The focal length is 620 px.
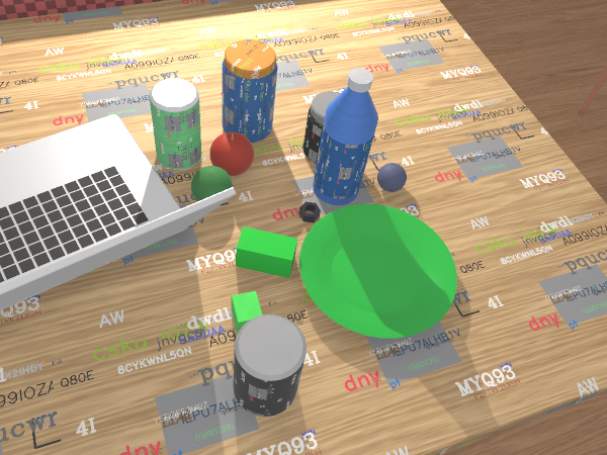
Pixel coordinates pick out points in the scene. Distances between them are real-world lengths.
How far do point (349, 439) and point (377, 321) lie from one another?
0.152 metres

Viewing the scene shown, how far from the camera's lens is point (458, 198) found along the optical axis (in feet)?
3.036

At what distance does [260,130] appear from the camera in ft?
3.047

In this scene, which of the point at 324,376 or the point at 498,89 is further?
the point at 498,89

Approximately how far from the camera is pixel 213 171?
0.833 metres

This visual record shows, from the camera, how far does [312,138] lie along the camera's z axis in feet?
2.946

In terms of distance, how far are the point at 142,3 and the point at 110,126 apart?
13.23 inches

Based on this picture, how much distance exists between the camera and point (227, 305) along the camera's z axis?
30.56 inches

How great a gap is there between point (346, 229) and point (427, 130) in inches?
10.33

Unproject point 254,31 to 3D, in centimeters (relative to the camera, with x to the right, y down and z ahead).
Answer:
(-8.9, -35.5, 111.7)

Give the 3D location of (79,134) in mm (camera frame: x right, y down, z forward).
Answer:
(-331, -137, 907)

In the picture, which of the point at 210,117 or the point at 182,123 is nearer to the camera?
the point at 182,123

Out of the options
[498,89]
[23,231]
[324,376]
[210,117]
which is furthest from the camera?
[498,89]

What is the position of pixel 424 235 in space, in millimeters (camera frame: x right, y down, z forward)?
(167, 10, 853)

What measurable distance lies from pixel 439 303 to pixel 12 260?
541mm

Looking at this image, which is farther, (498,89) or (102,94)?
(498,89)

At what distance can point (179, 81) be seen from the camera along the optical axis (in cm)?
83.6

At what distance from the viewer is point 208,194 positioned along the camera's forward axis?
828 mm

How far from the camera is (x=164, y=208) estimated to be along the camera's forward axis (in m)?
0.842

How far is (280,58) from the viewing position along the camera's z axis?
1.080 m

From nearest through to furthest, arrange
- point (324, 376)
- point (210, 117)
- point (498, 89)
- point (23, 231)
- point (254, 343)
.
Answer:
1. point (254, 343)
2. point (324, 376)
3. point (23, 231)
4. point (210, 117)
5. point (498, 89)

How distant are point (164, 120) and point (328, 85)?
33.8 cm

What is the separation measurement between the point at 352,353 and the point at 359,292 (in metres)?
0.085
